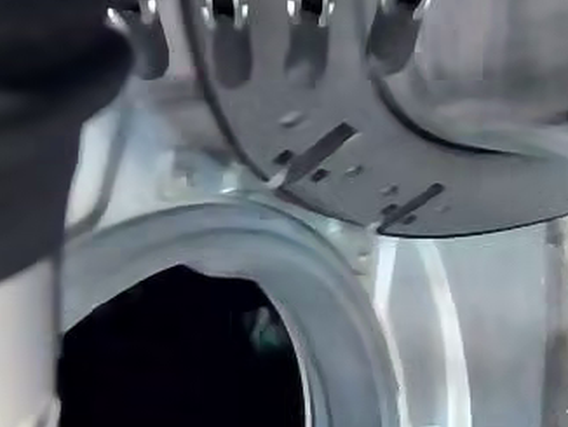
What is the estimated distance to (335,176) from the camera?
0.279 meters

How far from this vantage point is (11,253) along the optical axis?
7.0 cm

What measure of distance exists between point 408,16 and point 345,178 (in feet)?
0.465

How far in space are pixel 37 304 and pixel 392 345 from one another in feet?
1.173

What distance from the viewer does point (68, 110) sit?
0.208ft

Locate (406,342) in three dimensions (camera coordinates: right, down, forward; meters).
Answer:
(0.091, 0.095, 0.403)

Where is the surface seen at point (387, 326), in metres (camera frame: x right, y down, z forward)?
(0.077, 0.084, 0.404)

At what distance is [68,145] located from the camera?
0.218 ft

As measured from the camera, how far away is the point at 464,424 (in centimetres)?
42.4

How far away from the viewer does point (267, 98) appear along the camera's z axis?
0.221 meters

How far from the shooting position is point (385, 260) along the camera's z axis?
37.2cm

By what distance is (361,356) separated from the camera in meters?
0.396

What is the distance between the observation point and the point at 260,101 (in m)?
0.222

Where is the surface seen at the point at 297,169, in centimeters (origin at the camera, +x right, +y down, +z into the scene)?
(0.7, -2.2, 26.9)
